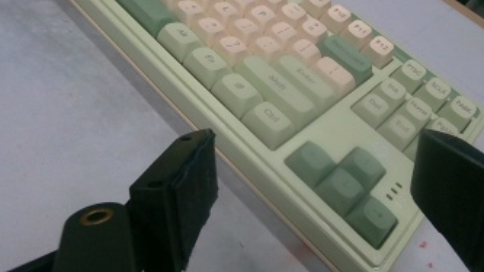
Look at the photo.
**Question:** If the Ctrl key at (266, 121) and the space bar swapped places, would the Ctrl key at (266, 121) end up farther right in the picture?
**Answer:** no

**Question:** From the camera's own point of view, is the space bar toward its right or left?
**Answer:** left

**Question:** Scrolling through this picture from its upper end, which of the space bar or the Ctrl key at (266, 121) do you come across first?
**Answer:** the space bar

